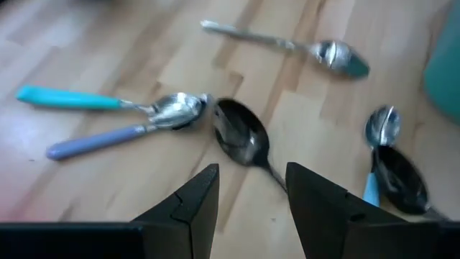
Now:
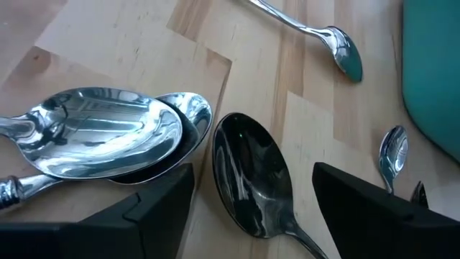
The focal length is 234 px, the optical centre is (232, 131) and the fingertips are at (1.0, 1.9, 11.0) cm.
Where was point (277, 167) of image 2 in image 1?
[253, 127]
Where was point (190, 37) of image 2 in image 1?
[222, 67]
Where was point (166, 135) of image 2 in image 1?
[194, 110]
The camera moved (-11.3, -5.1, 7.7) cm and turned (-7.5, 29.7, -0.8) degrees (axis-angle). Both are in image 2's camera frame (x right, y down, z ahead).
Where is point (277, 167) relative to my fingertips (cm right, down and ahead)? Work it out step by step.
In image 1: (253, 127)
Lens distortion: small
Without the rotation = (253, 127) rotated by (7.5, -29.7, 0.8) degrees = (125, 93)
Disparity in x = 125 - 277 = -152 px
Pixels from centre = 125 - 232 = -107 px
Depth = (focal length * move right - pixels from centre * move ahead) / disparity = (234 * (-11.3) - (-107) * 7.7) / (-152) = (-2644.2 - (-823.9)) / (-152) = -1820.3 / (-152) = 12.0 cm
Right of the camera = (x - centre x) * depth / focal length = (277 - 232) * 12.0 / 234 = 2.3 cm
Down from the camera = (y - centre y) * depth / focal length = (167 - 131) * 12.0 / 234 = 1.8 cm
Offset = (right, down, depth) - fingertips = (2.3, 1.8, 12.0) - (1.0, 1.9, 11.0) = (1.3, -0.1, 1.0) cm
Between the fingers? maybe
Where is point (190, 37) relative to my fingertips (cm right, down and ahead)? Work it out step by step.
In image 1: (222, 67)
Lens distortion: small
Without the rotation = (222, 67) rotated by (7.5, -29.7, 0.8) degrees = (82, 15)
Disparity in x = 82 - 190 = -108 px
Pixels from centre = 82 - 232 = -150 px
Depth = (focal length * move right - pixels from centre * move ahead) / disparity = (234 * (-11.3) - (-150) * 7.7) / (-108) = (-2644.2 - (-1155)) / (-108) = -1489.2 / (-108) = 13.8 cm
Right of the camera = (x - centre x) * depth / focal length = (190 - 232) * 13.8 / 234 = -2.5 cm
Down from the camera = (y - centre y) * depth / focal length = (37 - 131) * 13.8 / 234 = -5.5 cm
Offset = (right, down, depth) - fingertips = (-2.5, -5.5, 13.8) - (1.0, 1.9, 11.0) = (-3.5, -7.4, 2.8) cm
Between the fingers? no
